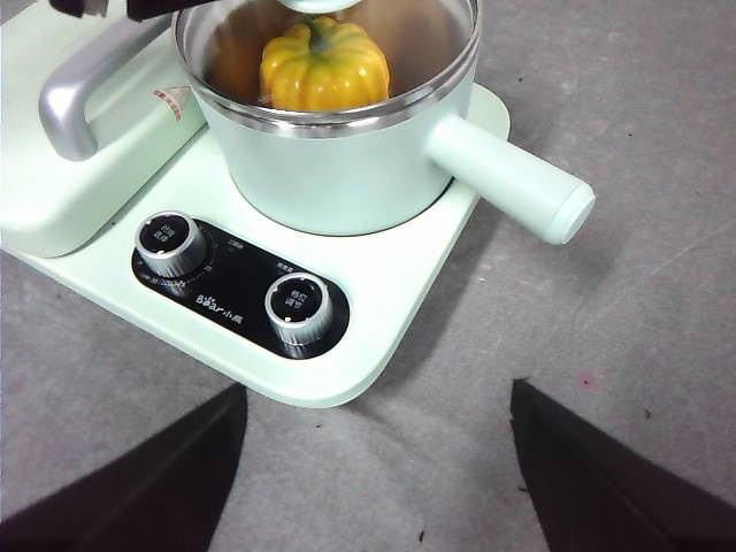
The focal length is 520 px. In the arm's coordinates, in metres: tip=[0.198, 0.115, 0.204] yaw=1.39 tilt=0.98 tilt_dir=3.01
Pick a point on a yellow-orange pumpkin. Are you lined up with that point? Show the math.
Yellow-orange pumpkin: pixel (324, 63)
Where the gripper would land if lowered straight down: (403, 532)
Error right in the picture ≈ -0.038 m
Error up in the picture ≈ 0.233 m
Picture right, in the arm's axes = (cos(yaw), sin(yaw)) = (cos(1.39), sin(1.39)) = (0.180, 0.984)
Picture up, in the arm's axes = (-sin(yaw), cos(yaw)) = (-0.984, 0.180)
Move = error right × picture right + error up × picture up = -0.038 × (0.180, 0.984) + 0.233 × (-0.984, 0.180) = (-0.236, 0.005) m
New position = tip + move = (0.198, 0.115) + (-0.236, 0.005) = (-0.038, 0.120) m
Length of the move = √((-0.236)² + 0.005²) = 0.236 m
Lined up (within 0.02 m)? 0.236 ≥ 0.02, so no
